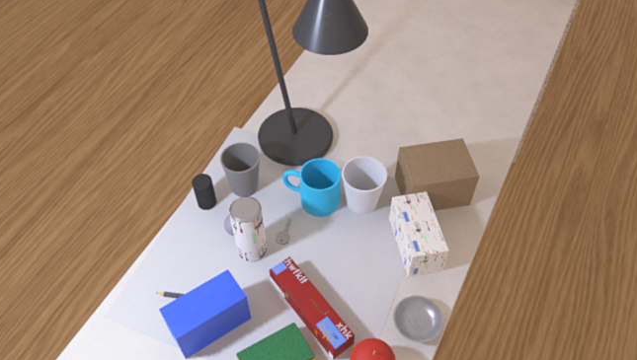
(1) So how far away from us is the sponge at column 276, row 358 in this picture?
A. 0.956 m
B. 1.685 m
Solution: A
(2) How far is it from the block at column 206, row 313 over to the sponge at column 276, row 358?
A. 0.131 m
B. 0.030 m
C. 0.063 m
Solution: A
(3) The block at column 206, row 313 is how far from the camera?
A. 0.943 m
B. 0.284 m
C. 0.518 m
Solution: A
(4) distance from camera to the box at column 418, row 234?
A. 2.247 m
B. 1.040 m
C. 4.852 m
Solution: B
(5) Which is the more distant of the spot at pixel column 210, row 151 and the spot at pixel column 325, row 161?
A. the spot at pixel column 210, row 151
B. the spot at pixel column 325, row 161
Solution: A
